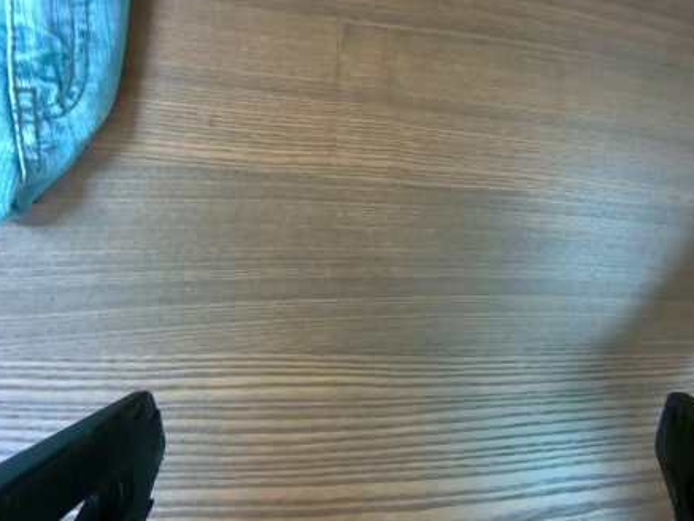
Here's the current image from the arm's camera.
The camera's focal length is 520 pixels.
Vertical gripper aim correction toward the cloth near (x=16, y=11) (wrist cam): up
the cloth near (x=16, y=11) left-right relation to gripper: left
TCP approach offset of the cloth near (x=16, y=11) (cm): 19.3
